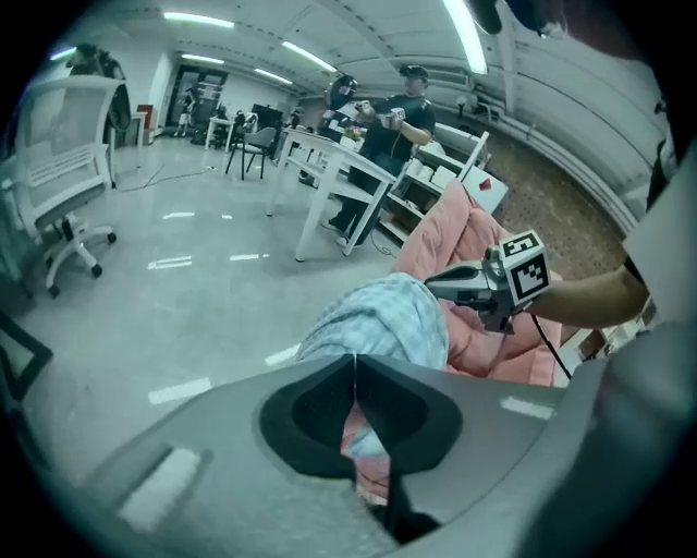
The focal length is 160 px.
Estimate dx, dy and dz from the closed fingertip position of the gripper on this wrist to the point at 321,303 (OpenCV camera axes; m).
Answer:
(-0.195, 0.133, 0.869)

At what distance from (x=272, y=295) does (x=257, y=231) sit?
670 millimetres

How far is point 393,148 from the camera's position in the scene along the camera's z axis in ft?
3.753

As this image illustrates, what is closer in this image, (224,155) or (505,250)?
(505,250)

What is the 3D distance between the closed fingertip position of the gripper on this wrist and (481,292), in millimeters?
213

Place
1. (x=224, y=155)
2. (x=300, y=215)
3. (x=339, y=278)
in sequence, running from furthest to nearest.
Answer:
(x=224, y=155) → (x=300, y=215) → (x=339, y=278)

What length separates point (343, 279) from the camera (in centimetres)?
126.1

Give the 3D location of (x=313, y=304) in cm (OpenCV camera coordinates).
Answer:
(-23.2, 18.7, 94.1)

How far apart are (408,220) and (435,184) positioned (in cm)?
83.3

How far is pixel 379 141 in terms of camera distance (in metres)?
1.149

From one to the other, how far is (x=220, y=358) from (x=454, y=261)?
37.27 inches

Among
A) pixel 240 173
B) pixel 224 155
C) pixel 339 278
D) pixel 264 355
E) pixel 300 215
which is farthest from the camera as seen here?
pixel 224 155

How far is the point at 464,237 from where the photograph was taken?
0.512m

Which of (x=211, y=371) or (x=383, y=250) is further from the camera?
(x=383, y=250)

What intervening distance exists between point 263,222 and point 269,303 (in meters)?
0.888

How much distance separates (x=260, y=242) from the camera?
113.3 cm

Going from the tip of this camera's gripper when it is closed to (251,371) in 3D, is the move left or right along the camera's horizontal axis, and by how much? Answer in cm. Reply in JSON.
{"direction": "left", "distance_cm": 40.7}

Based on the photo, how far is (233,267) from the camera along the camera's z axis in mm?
852

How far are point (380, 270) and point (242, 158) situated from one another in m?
2.346

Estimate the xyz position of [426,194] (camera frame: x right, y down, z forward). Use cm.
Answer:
(126.8, -134.9, 255.2)

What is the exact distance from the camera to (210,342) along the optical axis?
0.520 meters

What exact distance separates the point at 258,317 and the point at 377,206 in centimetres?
138.0

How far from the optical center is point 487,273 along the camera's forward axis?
0.714 feet

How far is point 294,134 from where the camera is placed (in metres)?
0.970

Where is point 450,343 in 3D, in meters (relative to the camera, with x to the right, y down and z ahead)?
(0.322, 0.235, 0.474)

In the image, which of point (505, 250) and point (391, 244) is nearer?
point (505, 250)

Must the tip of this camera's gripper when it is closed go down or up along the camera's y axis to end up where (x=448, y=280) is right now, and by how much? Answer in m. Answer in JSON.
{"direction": "up", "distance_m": 0.040}
